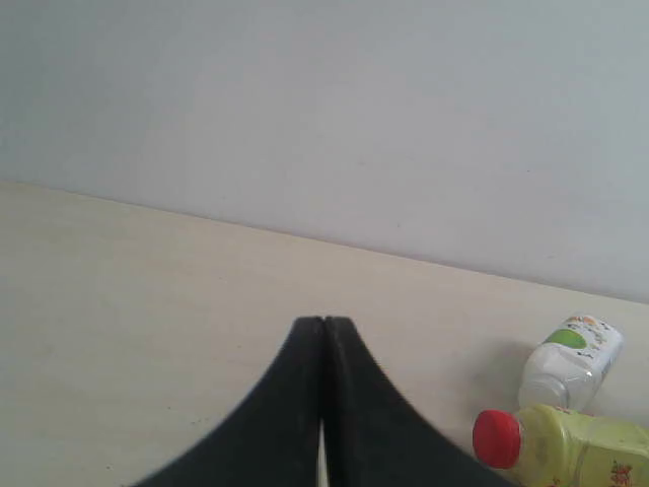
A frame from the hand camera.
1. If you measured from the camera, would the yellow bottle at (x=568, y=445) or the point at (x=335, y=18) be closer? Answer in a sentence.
In this photo, of the yellow bottle at (x=568, y=445) and the point at (x=335, y=18), the one closer to the camera is the yellow bottle at (x=568, y=445).
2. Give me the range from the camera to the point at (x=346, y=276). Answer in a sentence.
The camera's distance to the point at (x=346, y=276) comes out to 25.1 inches.
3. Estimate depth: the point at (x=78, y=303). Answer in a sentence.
The point at (x=78, y=303) appears at a camera distance of 18.3 inches.
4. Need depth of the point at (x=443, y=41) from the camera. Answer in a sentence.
The camera's distance to the point at (x=443, y=41) comes out to 24.2 inches.
